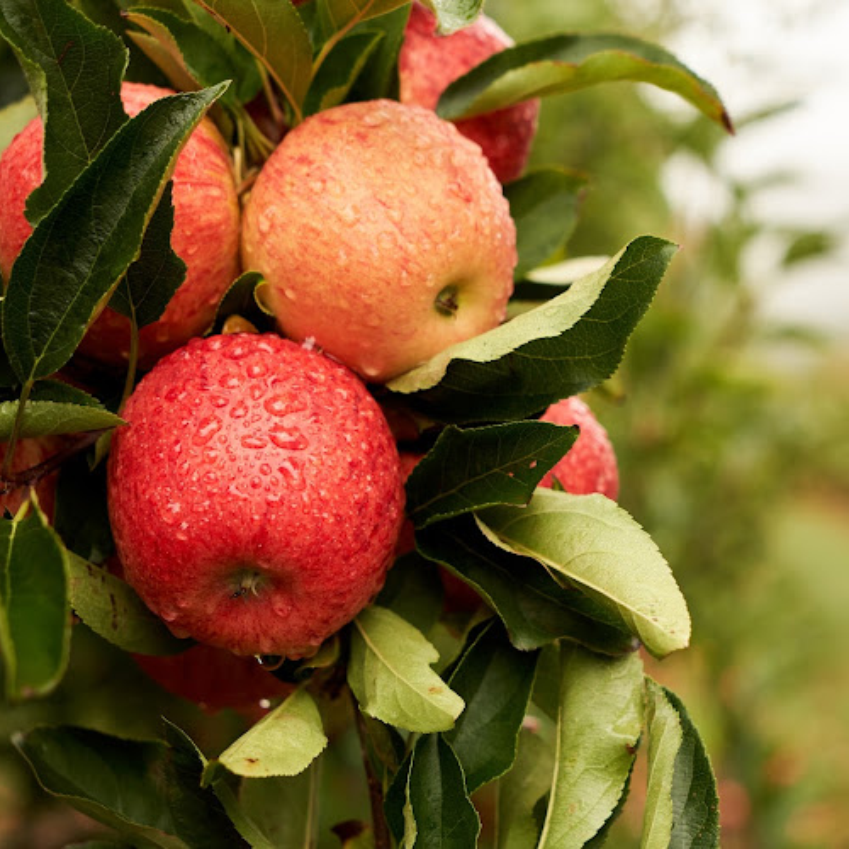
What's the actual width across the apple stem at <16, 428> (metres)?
~0.002 m
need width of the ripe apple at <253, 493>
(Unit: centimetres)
~7.9 cm
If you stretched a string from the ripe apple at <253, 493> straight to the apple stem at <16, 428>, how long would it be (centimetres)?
~5.8 cm
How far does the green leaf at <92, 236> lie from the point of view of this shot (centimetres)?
~35.4 cm
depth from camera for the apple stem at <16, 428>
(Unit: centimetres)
~35.7 cm
